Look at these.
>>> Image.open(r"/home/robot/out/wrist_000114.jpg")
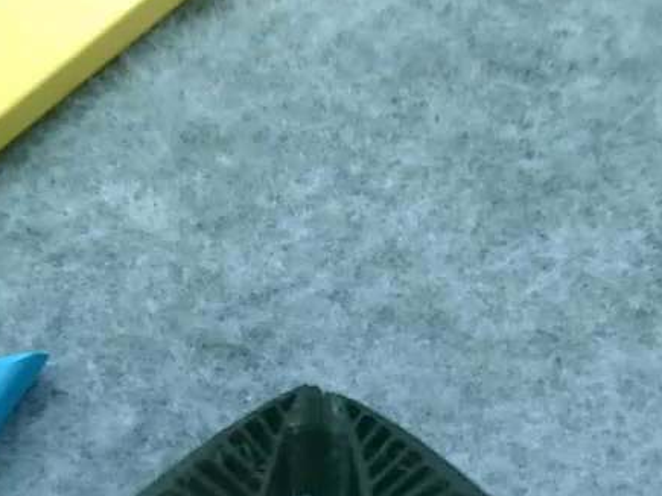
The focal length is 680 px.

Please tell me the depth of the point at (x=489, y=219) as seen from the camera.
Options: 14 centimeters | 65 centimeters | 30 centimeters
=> 14 centimeters
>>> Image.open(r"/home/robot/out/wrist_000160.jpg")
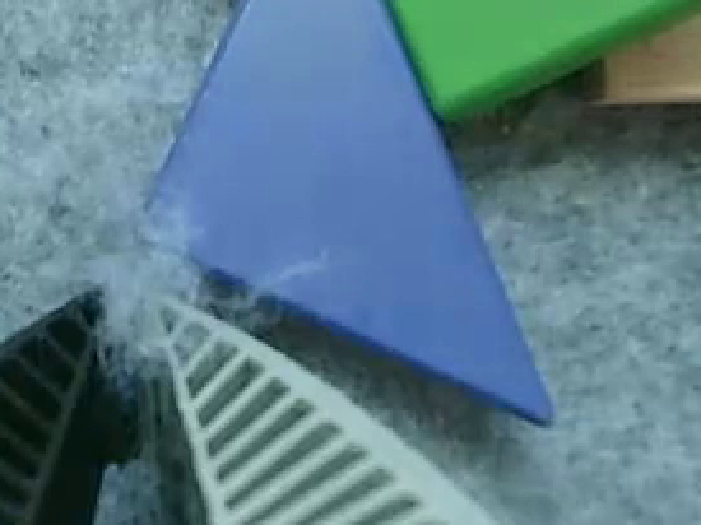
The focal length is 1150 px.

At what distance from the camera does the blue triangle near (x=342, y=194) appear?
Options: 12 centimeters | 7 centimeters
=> 12 centimeters
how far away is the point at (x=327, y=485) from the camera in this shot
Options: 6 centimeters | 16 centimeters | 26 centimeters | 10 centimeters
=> 10 centimeters
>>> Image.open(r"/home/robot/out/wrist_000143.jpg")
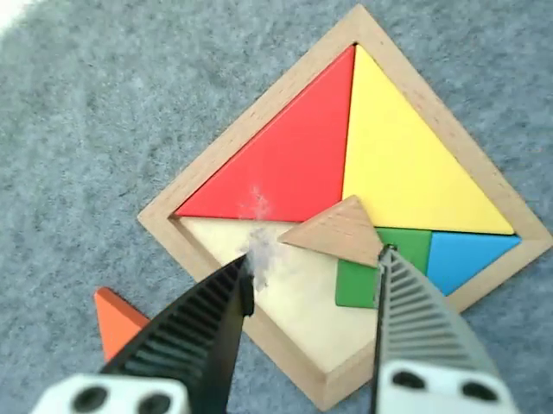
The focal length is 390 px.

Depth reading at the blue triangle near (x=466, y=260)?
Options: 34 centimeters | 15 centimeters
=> 15 centimeters
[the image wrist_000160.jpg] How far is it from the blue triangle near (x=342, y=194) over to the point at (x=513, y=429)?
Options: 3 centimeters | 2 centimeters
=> 3 centimeters
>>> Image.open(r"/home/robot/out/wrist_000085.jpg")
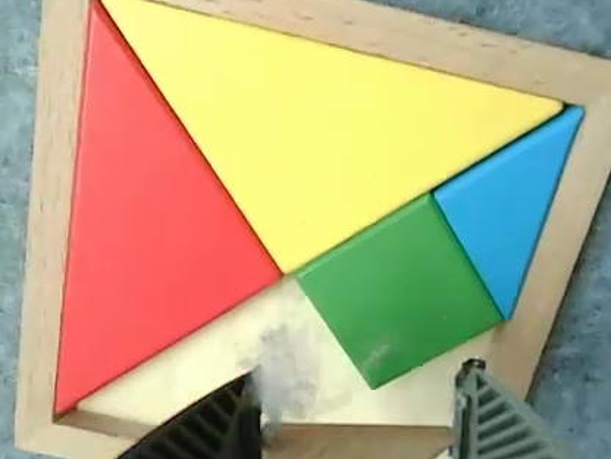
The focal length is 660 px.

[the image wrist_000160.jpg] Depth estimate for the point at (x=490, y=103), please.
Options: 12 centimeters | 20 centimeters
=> 12 centimeters
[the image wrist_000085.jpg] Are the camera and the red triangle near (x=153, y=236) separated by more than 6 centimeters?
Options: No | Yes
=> Yes
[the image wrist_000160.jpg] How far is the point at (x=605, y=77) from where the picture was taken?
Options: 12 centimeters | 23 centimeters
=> 12 centimeters
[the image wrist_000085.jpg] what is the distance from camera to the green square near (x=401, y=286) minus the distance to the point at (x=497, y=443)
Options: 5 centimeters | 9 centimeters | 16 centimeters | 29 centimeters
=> 5 centimeters
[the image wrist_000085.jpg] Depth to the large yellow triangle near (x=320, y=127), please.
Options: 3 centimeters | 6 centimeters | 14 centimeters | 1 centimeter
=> 14 centimeters
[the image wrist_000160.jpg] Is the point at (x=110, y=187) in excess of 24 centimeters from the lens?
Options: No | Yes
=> No
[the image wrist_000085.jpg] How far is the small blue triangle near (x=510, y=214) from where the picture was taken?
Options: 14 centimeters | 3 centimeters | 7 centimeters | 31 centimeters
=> 14 centimeters
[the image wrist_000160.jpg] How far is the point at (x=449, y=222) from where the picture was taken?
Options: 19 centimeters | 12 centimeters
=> 12 centimeters
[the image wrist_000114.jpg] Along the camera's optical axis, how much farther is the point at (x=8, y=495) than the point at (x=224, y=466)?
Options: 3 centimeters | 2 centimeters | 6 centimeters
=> 3 centimeters
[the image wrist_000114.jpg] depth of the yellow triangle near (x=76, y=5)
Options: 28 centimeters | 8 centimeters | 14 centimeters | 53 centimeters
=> 14 centimeters
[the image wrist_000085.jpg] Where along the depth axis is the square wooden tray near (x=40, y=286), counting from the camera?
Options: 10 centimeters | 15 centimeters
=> 15 centimeters
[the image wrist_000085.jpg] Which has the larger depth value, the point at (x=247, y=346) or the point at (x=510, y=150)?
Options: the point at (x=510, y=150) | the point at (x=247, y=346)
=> the point at (x=247, y=346)
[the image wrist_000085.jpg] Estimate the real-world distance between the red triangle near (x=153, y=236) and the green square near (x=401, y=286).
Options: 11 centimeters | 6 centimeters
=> 6 centimeters
